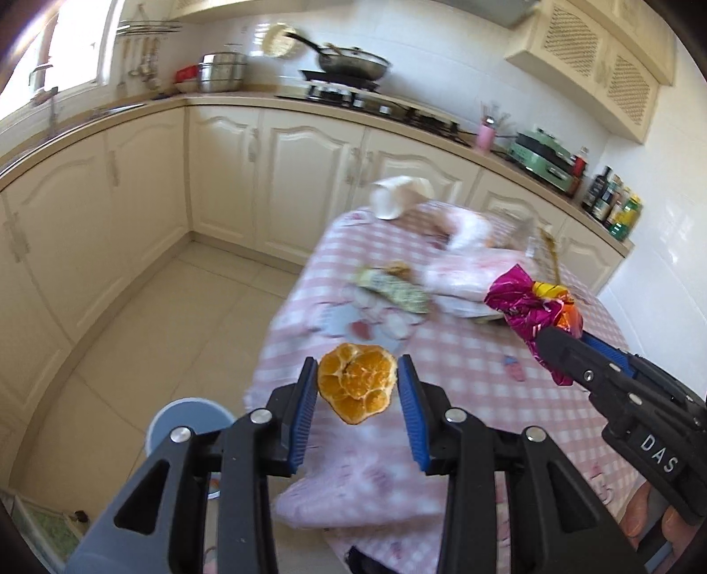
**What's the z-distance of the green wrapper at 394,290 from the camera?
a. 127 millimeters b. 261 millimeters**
b. 261 millimeters

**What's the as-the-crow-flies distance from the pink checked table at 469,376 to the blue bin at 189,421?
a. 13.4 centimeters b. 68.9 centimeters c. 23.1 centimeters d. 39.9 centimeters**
b. 68.9 centimeters

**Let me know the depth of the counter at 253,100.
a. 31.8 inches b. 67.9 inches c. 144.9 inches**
a. 31.8 inches

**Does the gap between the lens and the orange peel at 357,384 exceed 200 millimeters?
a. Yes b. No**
b. No

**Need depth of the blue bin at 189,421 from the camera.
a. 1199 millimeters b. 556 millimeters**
b. 556 millimeters

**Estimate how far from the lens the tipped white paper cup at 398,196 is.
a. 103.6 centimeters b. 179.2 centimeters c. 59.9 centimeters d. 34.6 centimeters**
d. 34.6 centimeters

